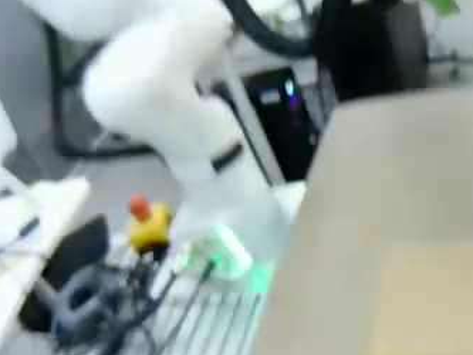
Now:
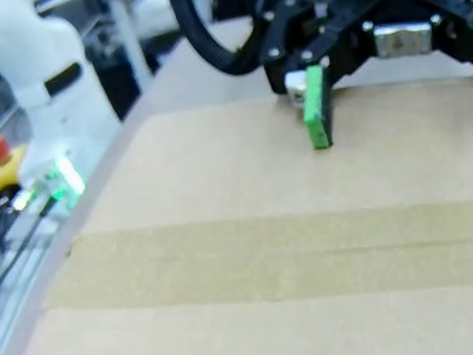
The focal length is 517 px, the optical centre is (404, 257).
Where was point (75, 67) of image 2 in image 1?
[238, 146]
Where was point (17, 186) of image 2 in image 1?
[165, 245]
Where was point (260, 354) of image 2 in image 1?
out of view
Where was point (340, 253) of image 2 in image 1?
out of view
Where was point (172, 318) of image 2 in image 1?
out of view
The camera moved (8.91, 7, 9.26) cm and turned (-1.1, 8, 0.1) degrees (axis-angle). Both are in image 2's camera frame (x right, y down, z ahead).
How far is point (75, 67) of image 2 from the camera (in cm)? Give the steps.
In image 1: (238, 146)
Lens distortion: too large to triangulate
Estimated depth: about 49.9 cm
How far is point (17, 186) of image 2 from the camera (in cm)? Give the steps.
In image 1: (165, 245)
Lens distortion: too large to triangulate
Estimated depth: about 63.5 cm
